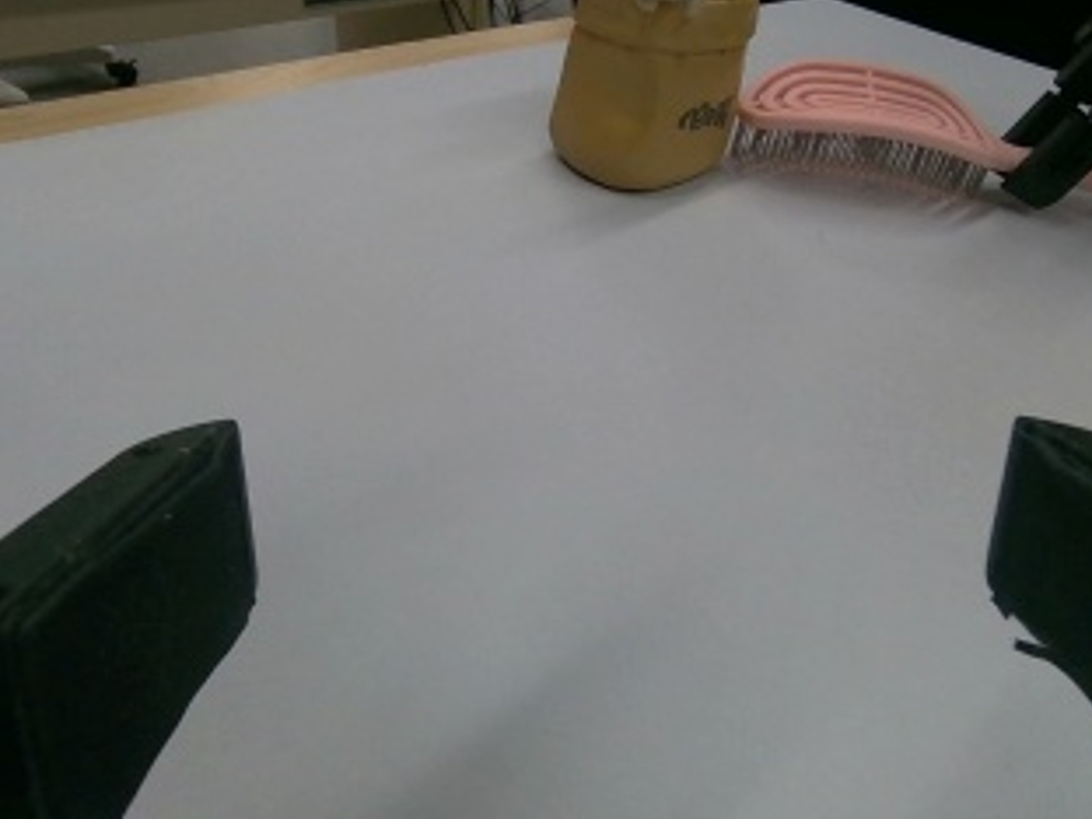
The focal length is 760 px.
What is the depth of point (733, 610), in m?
0.17
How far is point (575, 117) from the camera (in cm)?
32.2
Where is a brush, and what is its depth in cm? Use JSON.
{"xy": [841, 117], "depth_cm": 33.3}
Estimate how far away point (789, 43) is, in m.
0.53
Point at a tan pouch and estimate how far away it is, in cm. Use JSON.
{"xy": [656, 57], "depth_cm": 29.4}
